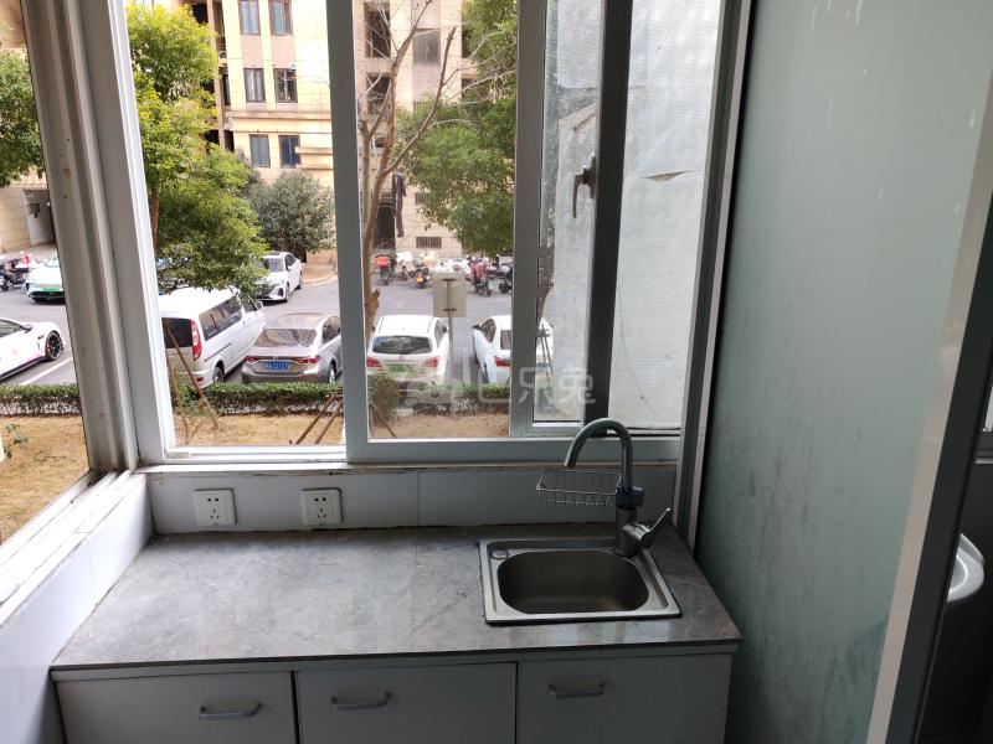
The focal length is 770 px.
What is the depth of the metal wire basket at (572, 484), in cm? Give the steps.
Opposite edges: (536, 483), (617, 490)
Physical size: about 18.3 cm
Apparent size = sqrt((617 - 536)^2 + (490 - 483)^2) = 81 px
Depth = focal length * physical size / apparent size = 770 * 18.3 / 81 = 174.0 cm
